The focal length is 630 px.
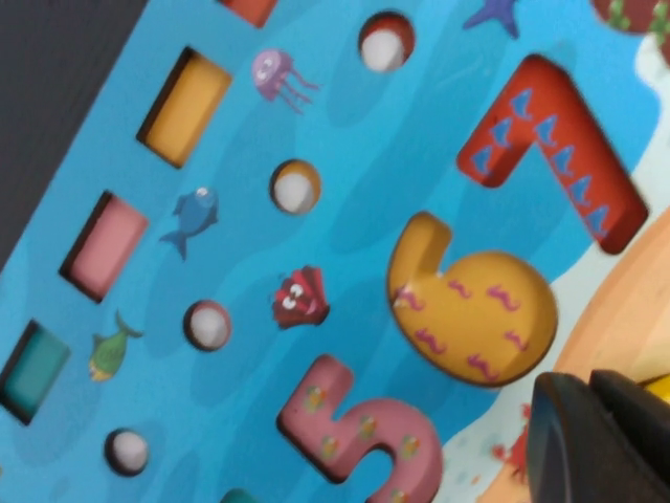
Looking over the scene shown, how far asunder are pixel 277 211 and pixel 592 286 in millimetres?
67

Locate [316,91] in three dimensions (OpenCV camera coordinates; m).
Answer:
(-0.004, -0.036, 0.138)

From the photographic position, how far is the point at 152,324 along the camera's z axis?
5.91 inches

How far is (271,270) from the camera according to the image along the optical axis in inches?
5.61

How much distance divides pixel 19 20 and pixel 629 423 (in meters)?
0.16

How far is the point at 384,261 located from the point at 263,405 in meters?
0.04

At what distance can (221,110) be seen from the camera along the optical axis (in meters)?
0.14

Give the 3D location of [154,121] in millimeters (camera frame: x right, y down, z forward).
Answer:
(-42, -32, 149)

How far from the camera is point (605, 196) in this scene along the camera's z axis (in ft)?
0.42

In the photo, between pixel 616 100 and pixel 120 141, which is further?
pixel 120 141

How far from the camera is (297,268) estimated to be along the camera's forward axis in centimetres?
14.1

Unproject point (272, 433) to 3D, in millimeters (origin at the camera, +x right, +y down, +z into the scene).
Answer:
(-15, 40, 146)

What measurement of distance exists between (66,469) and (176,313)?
5.0 cm

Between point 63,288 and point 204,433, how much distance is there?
4.9 centimetres

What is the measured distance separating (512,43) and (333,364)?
77mm

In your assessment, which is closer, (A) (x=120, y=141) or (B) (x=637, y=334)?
(B) (x=637, y=334)

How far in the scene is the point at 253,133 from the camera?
142mm

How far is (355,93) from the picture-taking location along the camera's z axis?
0.14m

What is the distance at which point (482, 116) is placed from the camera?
5.16 inches

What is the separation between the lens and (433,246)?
13.5 cm
